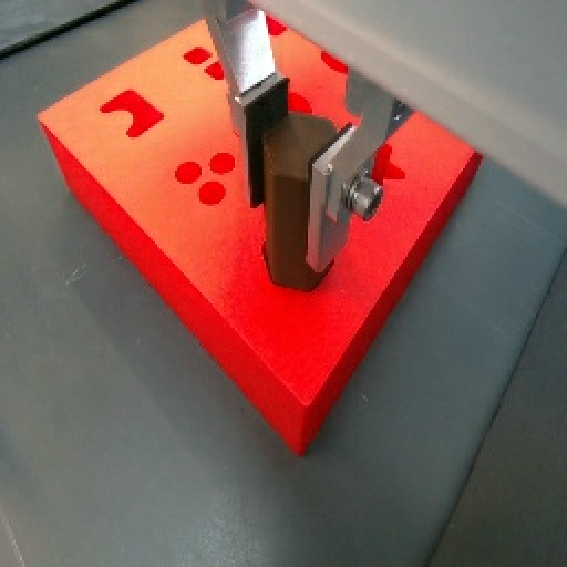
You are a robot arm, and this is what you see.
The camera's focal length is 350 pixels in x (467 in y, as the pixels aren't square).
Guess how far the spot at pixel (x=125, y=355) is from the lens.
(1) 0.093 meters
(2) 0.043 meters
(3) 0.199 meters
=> 3
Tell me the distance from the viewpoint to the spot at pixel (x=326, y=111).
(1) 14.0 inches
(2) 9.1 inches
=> 2
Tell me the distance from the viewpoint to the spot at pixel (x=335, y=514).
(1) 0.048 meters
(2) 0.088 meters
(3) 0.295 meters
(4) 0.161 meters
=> 4
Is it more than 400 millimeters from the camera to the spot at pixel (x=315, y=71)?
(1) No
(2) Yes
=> 1
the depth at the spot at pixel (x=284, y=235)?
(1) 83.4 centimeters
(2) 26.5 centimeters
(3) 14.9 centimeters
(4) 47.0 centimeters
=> 3
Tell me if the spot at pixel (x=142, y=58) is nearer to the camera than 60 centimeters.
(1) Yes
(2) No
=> 1
